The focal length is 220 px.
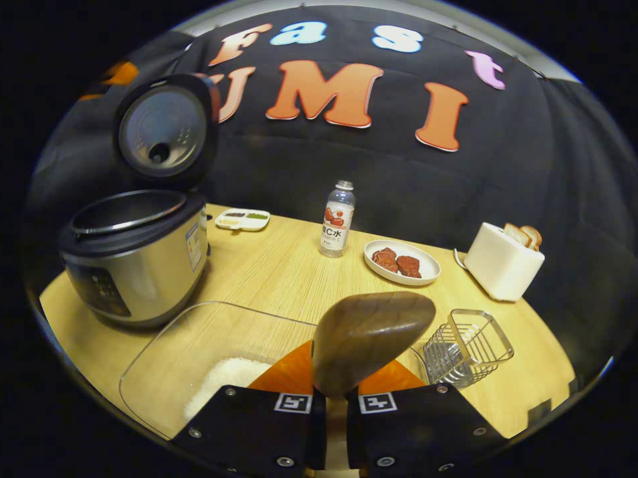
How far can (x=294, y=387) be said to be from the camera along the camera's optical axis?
0.077 meters

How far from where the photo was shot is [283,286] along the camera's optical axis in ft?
1.212

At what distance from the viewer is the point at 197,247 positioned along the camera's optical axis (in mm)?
279

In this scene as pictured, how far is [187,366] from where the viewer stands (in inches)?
6.87

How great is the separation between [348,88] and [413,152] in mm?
325

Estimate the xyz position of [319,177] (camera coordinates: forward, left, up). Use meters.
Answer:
(0.679, -0.001, 0.230)

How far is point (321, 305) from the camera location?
13.15 inches

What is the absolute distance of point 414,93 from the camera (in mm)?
488

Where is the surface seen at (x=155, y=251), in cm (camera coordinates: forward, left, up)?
(18.0, 17.9, -1.4)

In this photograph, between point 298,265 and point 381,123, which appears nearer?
point 298,265

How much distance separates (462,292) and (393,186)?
427mm

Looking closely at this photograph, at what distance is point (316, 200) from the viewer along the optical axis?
0.716 meters

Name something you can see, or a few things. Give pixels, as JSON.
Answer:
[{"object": "clear rice container", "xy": [200, 358]}, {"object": "wire chopstick holder", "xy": [468, 348]}]

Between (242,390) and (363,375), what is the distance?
0.054m

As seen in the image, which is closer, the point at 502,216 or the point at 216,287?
the point at 216,287

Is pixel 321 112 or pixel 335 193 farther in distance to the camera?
pixel 321 112

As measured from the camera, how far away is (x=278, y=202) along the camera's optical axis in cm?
74.1

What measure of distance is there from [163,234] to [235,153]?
61.6 centimetres
